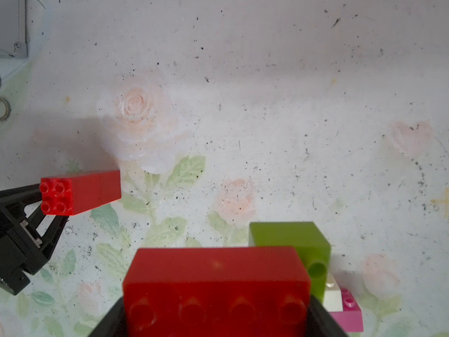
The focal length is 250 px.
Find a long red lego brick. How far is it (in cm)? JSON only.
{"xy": [210, 300], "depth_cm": 8.3}
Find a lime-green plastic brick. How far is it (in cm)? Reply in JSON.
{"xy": [298, 234], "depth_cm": 11.3}
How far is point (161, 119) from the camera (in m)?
0.277
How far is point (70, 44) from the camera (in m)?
0.291
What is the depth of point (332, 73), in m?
0.241
